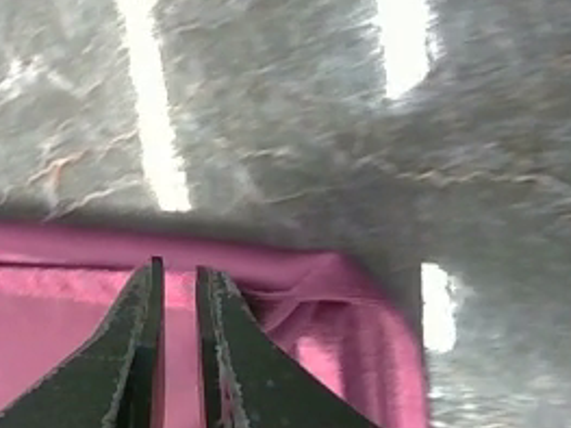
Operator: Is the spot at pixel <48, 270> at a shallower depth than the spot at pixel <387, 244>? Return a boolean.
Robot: false
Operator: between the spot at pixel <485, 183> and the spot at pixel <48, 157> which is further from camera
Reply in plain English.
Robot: The more distant is the spot at pixel <48, 157>.
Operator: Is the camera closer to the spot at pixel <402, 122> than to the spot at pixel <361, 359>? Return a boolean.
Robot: true
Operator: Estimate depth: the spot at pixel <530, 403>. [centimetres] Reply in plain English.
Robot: The depth is 15.4 cm.
